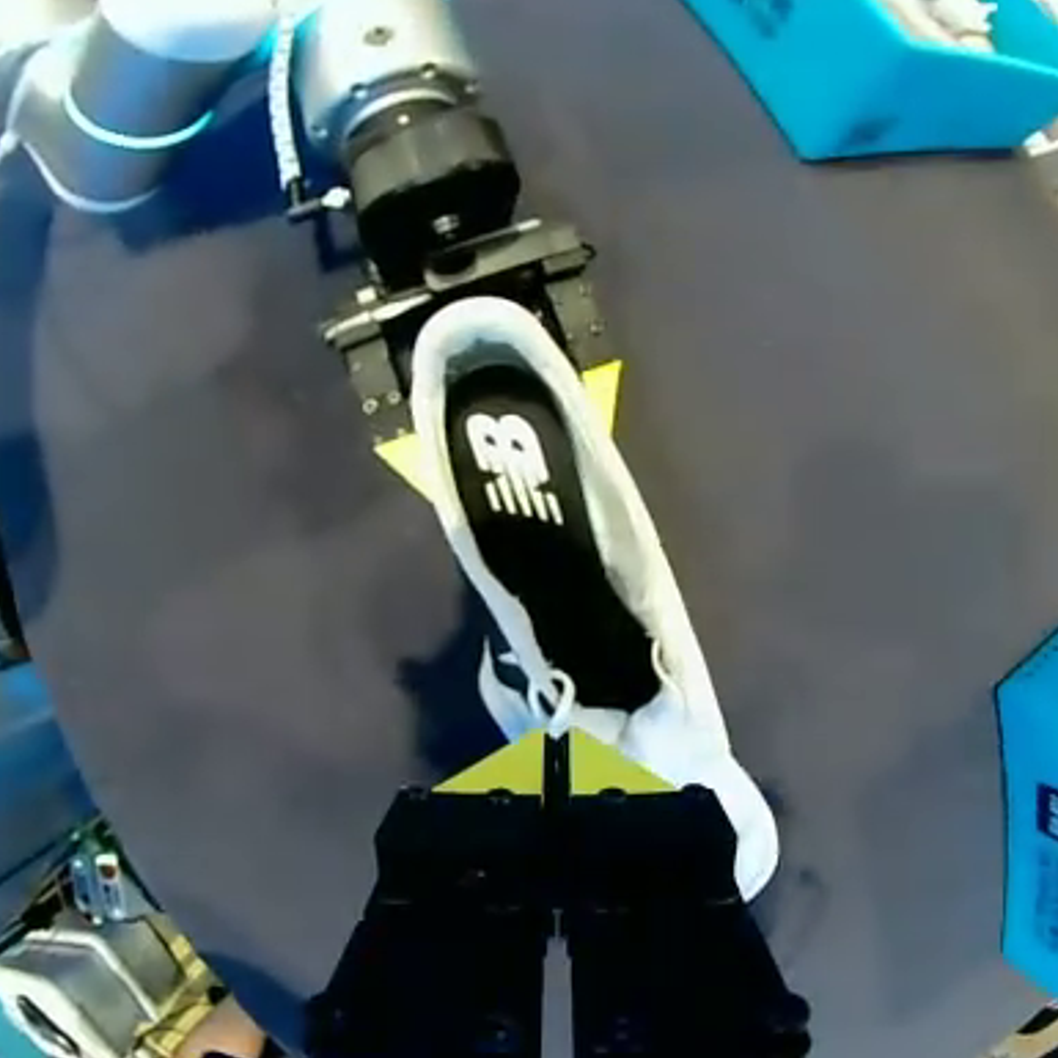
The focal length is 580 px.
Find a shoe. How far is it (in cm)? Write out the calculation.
Pixel: (548, 523)
Endpoints: (504, 640), (669, 572)
Size in the image = √((669 - 504)² + (640 - 572)²) = 178 px
Actual size ≈ 7.5 cm
Depth = focal length · actual size / size in the image = 580 · 7.5 / 178 = 24.4 cm
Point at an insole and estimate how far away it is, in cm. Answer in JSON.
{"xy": [509, 449], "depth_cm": 26.6}
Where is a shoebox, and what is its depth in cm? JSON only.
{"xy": [834, 116], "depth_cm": 27.4}
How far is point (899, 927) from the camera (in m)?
0.33
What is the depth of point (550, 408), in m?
0.27
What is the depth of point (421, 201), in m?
0.19
